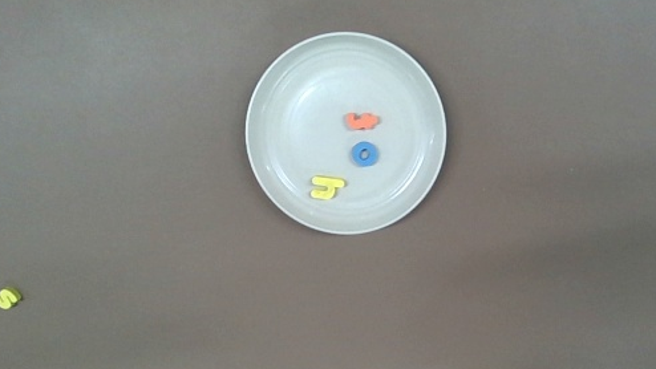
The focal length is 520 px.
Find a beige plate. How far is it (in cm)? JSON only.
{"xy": [276, 97], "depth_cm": 51.0}
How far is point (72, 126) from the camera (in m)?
0.533
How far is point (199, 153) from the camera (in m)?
0.539
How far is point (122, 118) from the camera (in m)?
0.530
